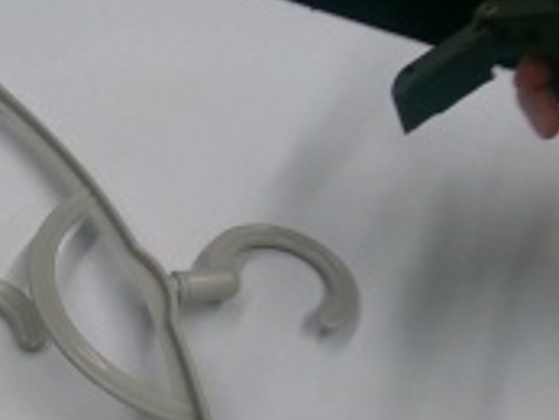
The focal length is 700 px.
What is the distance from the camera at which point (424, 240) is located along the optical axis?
344mm

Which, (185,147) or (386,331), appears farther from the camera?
(185,147)

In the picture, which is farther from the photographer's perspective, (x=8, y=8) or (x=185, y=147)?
(x=8, y=8)

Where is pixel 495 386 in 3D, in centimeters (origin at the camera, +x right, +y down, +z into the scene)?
(8.5, 7.1, 29.1)

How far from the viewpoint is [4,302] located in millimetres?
258

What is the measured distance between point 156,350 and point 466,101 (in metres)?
0.261

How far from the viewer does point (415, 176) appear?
1.244 feet

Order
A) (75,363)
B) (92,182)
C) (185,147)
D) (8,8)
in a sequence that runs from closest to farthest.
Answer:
(75,363), (92,182), (185,147), (8,8)

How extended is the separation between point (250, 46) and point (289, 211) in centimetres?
14.1

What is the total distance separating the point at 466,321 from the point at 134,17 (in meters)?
0.267

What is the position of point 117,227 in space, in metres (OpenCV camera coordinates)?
(-0.070, 0.008, 0.297)

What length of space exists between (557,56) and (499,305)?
11.0 centimetres

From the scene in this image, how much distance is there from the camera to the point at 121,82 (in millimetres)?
385

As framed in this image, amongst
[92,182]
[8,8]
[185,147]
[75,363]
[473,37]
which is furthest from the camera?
[8,8]

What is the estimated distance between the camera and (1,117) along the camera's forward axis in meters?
0.343

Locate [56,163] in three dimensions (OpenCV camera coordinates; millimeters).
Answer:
(-105, -22, 321)

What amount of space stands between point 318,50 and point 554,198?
0.162 meters

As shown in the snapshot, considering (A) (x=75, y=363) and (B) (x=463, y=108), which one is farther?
(B) (x=463, y=108)

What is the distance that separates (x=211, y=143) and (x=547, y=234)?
0.564ft

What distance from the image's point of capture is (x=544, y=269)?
347 mm

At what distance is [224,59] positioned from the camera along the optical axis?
422 mm

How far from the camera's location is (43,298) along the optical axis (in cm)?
26.2

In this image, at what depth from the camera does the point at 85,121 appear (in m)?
0.355
